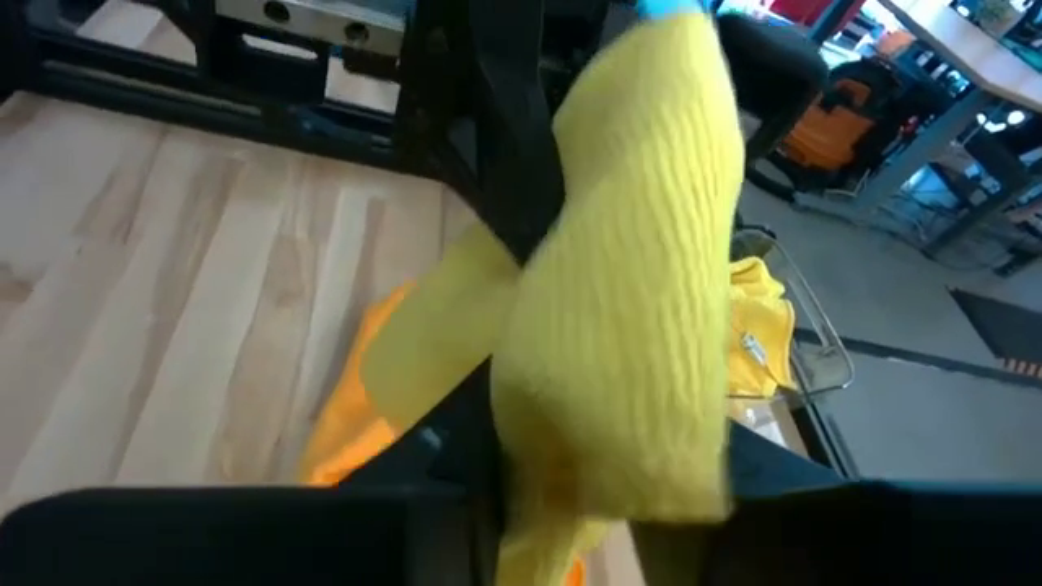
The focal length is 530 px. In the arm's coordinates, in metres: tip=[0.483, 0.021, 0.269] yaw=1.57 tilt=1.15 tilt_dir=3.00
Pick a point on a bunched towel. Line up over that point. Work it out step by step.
Bunched towel: at (634, 293)
Spot straight below the gripper: (569, 379)
Gap right in the image ~ -0.007 m (as if seen from straight overhead; perspective puts the point's pixel right of the landing spot)
Gap up in the image ~ -0.014 m (as if seen from straight overhead; perspective puts the point's pixel above the landing spot)
Image right, in the arm's axes = (cos(yaw), sin(yaw)) = (cos(1.57), sin(1.57)) = (0.001, 1.000)
Image up, in the arm's axes = (-sin(yaw), cos(yaw)) = (-1.000, 0.001)
Move = gap right * image right + gap up * image up = -0.007 * (0.001, 1.000) + (-0.014) * (-1.000, 0.001) = (0.014, -0.007) m
New position = tip + move = (0.483, 0.021) + (0.014, -0.007) = (0.497, 0.014) m
Distance to move = sqrt(0.014**2 + (-0.007)**2) = 0.016 m
Lined up before moving (within 0.02 m)? 0.016 < 0.02, so yes
